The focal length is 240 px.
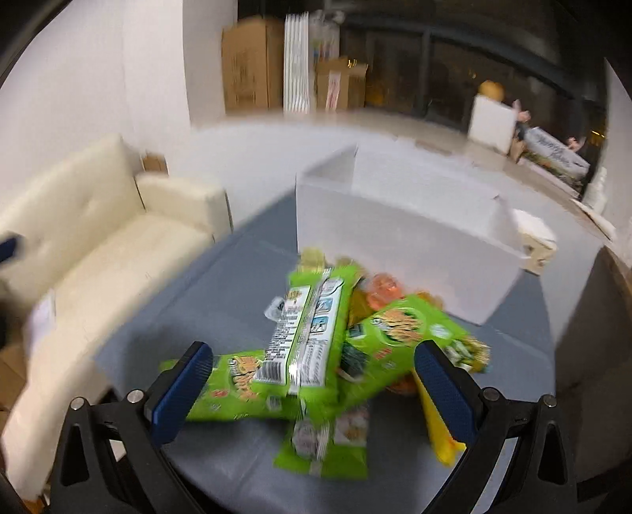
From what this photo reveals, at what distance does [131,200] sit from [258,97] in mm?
792

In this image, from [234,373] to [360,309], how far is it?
14.1 centimetres

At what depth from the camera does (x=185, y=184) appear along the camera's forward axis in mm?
840

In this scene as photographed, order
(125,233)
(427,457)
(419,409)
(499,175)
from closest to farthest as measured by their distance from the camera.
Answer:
(427,457)
(419,409)
(499,175)
(125,233)

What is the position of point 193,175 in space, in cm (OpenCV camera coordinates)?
(-48.5, -40.3, 85.9)

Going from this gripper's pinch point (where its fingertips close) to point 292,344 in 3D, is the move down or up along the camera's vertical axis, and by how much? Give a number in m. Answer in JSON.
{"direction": "down", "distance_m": 0.025}

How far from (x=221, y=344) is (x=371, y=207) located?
0.728 ft

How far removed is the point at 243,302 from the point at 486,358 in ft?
0.961

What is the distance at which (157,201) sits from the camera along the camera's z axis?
37.15 inches

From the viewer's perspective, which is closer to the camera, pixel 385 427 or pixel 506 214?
pixel 385 427

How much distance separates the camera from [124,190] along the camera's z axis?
0.866m

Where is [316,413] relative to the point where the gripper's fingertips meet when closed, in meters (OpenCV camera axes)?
(0.002, 0.074, 0.040)

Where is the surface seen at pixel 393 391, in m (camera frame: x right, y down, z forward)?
(0.080, 0.115, 0.207)

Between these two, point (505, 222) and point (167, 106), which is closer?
point (505, 222)

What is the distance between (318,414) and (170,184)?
1029mm

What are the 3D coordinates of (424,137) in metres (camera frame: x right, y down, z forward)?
(0.295, -0.357, 0.514)

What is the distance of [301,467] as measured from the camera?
154mm

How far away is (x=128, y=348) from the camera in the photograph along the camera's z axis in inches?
9.05

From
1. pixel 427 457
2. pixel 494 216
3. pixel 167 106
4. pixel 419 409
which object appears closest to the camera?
pixel 427 457

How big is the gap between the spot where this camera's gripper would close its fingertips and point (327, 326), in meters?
0.078

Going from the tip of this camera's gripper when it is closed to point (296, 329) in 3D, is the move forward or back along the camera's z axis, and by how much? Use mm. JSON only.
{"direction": "forward", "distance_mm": 85}

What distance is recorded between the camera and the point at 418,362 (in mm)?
101

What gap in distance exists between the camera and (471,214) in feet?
1.182

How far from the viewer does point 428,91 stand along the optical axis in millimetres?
707

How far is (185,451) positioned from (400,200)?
49.3 cm

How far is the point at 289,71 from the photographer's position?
0.655 m
